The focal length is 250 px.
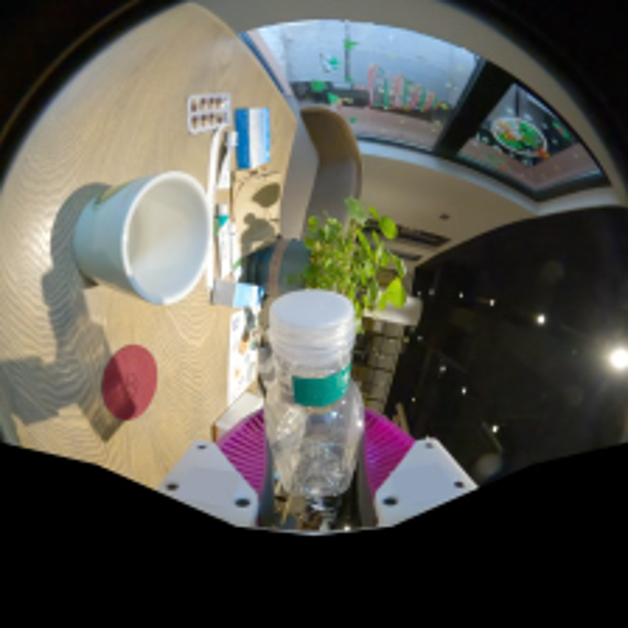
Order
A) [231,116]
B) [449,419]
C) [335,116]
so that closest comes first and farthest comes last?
[231,116], [335,116], [449,419]

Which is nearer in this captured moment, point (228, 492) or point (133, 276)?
point (228, 492)

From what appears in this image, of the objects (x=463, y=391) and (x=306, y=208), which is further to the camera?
(x=463, y=391)

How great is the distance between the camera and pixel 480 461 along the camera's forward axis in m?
2.223

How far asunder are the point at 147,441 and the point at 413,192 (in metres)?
2.436

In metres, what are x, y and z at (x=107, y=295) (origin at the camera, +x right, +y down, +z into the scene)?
(-0.189, -0.016, 0.163)

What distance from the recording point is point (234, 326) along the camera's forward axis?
0.450 meters

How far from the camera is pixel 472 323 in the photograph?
3347mm

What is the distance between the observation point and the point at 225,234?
0.333 meters

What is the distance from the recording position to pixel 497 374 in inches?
97.46

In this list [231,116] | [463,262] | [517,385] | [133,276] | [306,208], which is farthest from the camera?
[463,262]

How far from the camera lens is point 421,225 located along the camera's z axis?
3044 mm

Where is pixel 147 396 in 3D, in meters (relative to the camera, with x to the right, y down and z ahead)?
(-0.202, 0.101, 0.232)

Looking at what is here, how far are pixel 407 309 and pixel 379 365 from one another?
6.325ft

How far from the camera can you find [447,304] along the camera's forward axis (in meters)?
4.434

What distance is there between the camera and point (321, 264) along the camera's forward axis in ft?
1.380

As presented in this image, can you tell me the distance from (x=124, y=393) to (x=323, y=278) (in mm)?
351

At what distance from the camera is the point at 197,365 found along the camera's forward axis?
1.133 ft

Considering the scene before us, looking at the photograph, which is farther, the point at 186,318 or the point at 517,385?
the point at 517,385

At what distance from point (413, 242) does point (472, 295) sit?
158.6 cm

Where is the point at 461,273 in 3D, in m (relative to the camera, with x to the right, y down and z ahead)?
(2.675, -0.726, 3.860)

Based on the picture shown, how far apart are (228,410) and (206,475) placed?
44.7 cm

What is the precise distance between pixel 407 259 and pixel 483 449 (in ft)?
15.738
